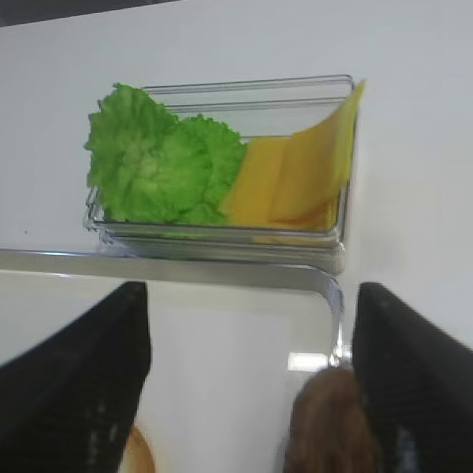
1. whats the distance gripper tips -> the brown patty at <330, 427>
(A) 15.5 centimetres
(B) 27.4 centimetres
A
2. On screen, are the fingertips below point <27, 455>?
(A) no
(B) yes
A
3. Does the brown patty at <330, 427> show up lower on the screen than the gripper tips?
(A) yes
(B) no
A
